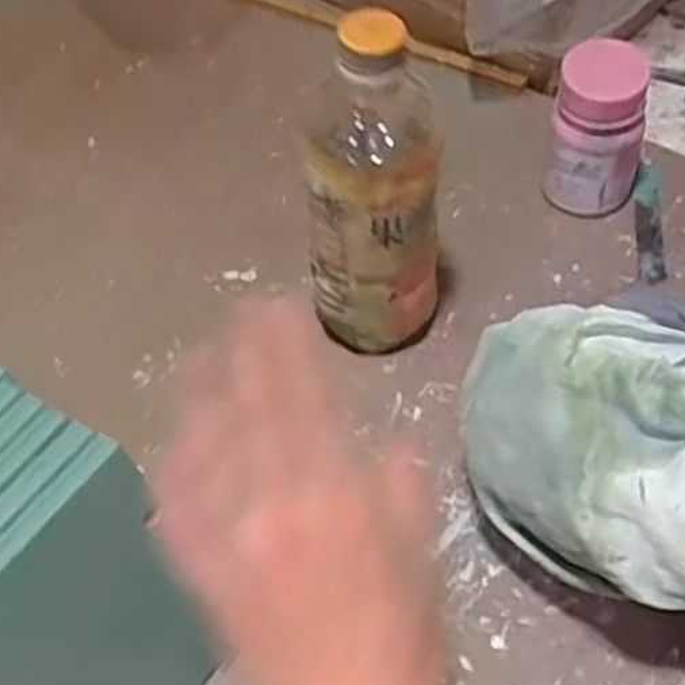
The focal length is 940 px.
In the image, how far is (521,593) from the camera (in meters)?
0.465

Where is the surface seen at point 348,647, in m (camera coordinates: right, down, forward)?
(0.002, 0.098, 0.302)

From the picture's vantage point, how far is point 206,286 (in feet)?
1.951

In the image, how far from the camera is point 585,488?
1.277ft

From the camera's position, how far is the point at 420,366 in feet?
1.800

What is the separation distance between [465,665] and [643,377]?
165 millimetres

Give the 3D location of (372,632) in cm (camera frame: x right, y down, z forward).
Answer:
(1.0, 9.3, 30.3)

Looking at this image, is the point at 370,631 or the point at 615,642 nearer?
the point at 370,631

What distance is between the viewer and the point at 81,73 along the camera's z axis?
2.387 feet

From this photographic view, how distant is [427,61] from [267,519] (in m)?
0.478

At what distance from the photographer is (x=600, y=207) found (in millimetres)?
600

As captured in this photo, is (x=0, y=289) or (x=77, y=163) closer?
(x=0, y=289)

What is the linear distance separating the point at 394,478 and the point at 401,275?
0.620 feet

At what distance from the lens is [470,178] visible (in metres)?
0.612

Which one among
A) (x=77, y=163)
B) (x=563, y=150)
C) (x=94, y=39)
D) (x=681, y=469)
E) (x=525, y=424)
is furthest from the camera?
(x=94, y=39)

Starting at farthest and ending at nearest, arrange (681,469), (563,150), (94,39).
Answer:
(94,39) → (563,150) → (681,469)

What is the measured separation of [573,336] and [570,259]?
0.200m

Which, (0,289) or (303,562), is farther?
(0,289)

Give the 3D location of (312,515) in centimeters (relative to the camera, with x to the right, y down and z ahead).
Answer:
(-1.0, 5.6, 30.5)

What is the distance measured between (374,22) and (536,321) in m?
0.152

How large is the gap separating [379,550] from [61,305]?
14.05 inches

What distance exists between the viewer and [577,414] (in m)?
0.396

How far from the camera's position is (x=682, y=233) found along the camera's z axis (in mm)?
603
